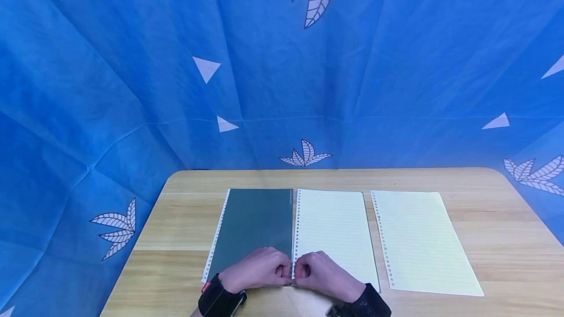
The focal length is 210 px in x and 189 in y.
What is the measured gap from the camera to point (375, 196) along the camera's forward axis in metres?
0.573

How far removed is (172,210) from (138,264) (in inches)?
5.87

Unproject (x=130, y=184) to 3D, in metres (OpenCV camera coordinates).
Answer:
(-0.394, 0.072, 0.521)

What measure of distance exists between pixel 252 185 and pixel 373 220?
1.128 feet

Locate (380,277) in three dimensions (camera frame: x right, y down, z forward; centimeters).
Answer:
(19.8, 28.2, 44.5)

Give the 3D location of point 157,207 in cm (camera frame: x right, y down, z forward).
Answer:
(-36.6, 15.1, 58.4)

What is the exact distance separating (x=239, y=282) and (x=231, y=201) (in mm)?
255

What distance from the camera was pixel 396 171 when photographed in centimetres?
62.9

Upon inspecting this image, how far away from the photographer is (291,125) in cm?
50.1

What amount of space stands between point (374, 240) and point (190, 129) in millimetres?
541

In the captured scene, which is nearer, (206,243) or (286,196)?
(206,243)

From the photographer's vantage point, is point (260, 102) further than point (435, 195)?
No

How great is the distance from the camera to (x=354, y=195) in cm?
57.8

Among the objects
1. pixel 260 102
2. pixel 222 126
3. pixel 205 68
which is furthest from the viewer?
pixel 222 126

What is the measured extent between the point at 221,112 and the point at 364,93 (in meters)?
0.308

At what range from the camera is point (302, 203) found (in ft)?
1.845

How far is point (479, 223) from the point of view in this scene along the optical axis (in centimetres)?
50.9

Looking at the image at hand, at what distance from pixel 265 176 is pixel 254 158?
0.246 ft

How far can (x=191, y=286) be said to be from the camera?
1.463 feet

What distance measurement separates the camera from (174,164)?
0.629 meters

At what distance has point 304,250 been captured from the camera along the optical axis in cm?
48.6

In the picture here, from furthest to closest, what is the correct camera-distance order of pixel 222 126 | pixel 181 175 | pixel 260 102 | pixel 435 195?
pixel 181 175, pixel 435 195, pixel 222 126, pixel 260 102

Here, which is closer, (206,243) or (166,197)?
(206,243)
